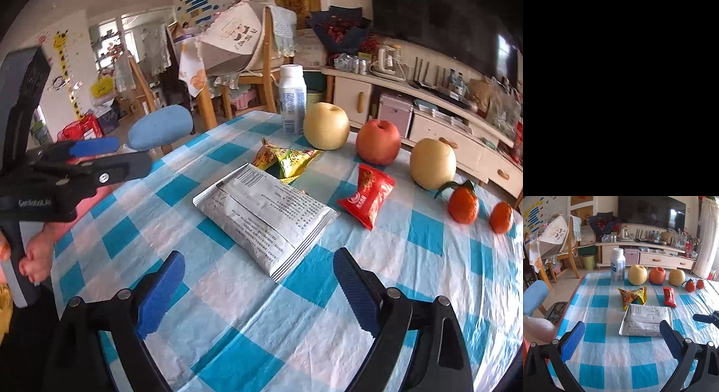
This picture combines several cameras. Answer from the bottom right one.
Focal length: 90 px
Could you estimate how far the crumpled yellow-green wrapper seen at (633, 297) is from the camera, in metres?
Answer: About 0.269 metres.
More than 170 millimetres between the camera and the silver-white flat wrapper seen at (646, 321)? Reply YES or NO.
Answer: YES.
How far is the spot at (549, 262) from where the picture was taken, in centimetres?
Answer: About 95.8 centimetres.
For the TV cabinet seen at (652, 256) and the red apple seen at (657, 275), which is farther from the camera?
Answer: The TV cabinet.
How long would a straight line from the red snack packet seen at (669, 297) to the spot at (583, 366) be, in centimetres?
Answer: About 31.6 centimetres.
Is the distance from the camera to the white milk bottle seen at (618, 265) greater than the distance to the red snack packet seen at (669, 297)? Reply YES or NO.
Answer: YES.
